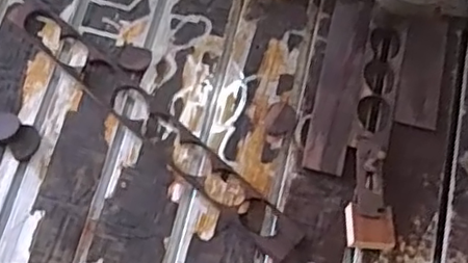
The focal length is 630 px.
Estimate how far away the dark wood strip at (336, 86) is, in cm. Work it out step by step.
Opposite edges: (357, 1), (320, 173)
Actual span ≈ 22.2 cm
Span in pixels = √((357 − 320)² + (173 − 1)²) = 176 px
Depth = focal length × actual span / span in pixels = 630 × 22.2 / 176 = 79.5 cm
